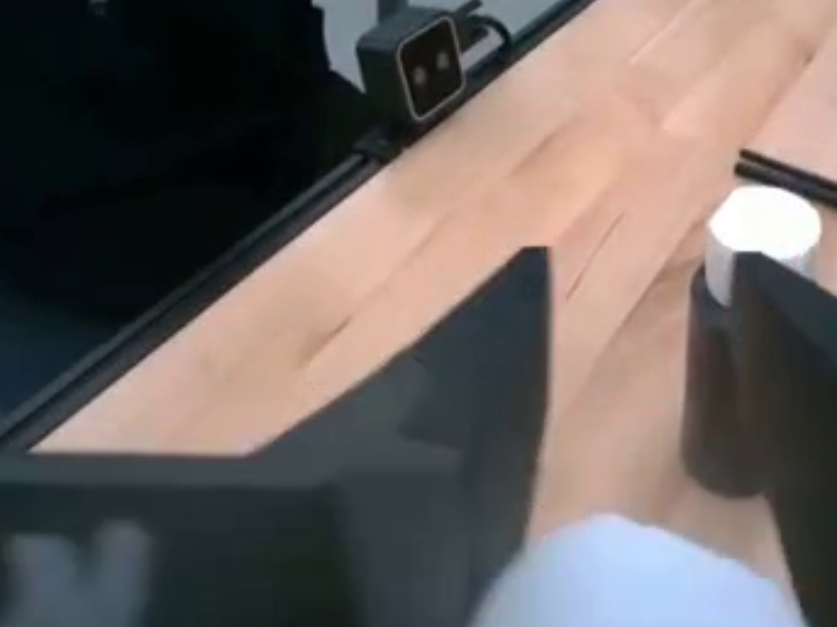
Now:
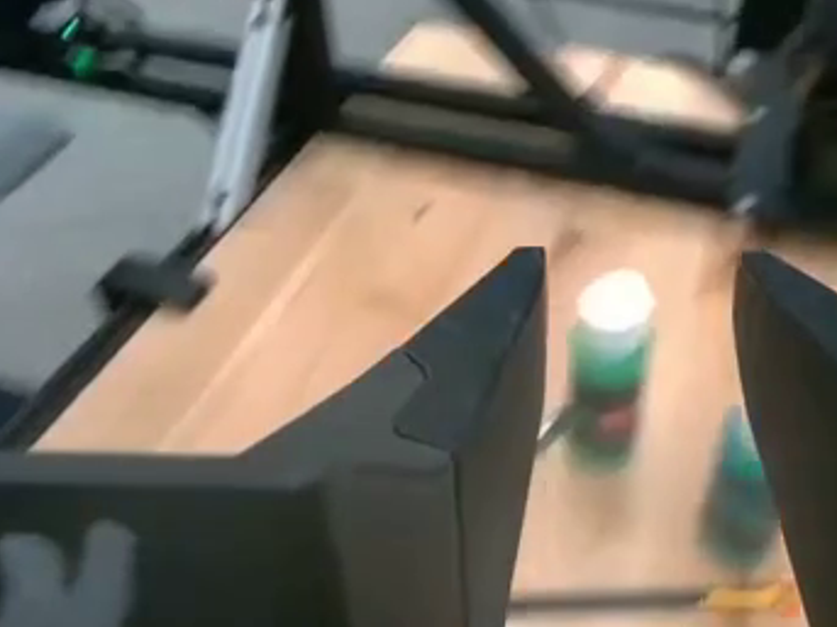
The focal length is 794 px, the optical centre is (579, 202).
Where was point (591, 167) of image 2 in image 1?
out of view
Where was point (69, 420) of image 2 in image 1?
out of view
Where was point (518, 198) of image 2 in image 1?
out of view
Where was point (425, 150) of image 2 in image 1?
out of view
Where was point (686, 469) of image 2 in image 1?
out of view
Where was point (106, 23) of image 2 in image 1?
out of view
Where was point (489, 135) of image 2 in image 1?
out of view
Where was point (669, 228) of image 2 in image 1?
out of view
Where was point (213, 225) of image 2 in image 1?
out of view
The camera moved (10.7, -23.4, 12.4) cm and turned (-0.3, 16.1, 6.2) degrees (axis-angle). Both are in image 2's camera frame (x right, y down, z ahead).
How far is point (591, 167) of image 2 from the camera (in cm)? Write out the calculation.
Match in image 1: out of view, so can't triangulate
Estimated depth ≈ 53.0 cm
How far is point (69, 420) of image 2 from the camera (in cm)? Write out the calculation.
Match in image 1: out of view, so can't triangulate
Estimated depth ≈ 37.7 cm
